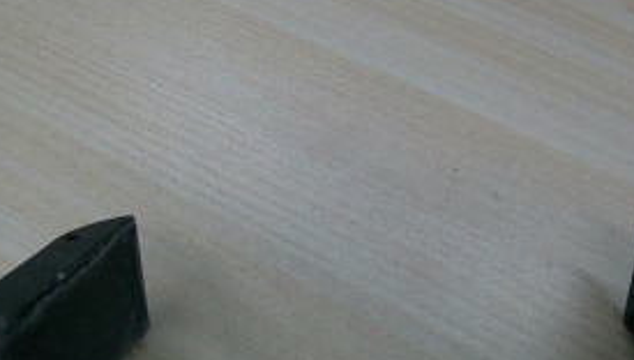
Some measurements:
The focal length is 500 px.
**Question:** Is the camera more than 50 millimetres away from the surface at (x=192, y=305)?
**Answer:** Yes.

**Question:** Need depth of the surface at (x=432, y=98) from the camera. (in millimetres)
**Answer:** I'd estimate 123 millimetres.

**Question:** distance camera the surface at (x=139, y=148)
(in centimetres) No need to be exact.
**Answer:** About 12 centimetres.

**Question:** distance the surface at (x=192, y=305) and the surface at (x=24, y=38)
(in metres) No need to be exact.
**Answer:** My estimate is 0.09 metres.

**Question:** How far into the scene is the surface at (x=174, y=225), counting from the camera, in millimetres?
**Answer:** Approximately 108 millimetres.

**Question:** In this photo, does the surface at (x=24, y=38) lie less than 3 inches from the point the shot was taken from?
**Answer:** No.

